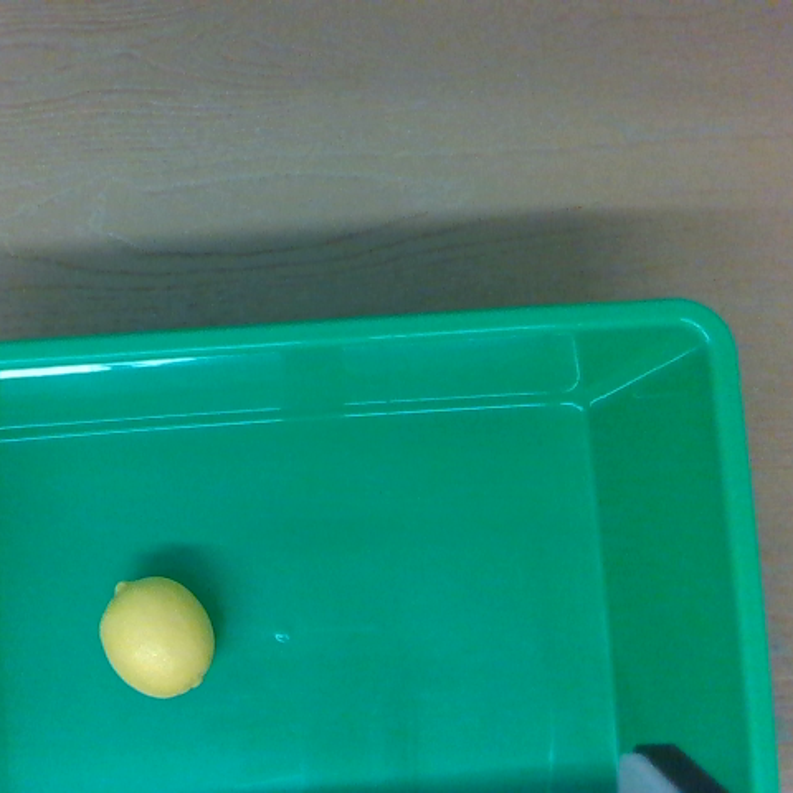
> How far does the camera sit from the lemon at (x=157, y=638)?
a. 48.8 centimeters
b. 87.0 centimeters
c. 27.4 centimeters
a.
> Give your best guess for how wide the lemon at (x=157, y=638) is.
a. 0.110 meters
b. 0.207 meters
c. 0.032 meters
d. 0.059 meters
d.
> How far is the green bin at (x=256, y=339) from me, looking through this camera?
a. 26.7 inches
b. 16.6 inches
b.
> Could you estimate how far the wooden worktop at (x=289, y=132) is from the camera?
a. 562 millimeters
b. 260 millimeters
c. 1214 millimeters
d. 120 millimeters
a.
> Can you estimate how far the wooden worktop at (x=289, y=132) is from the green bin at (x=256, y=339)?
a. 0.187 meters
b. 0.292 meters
a.
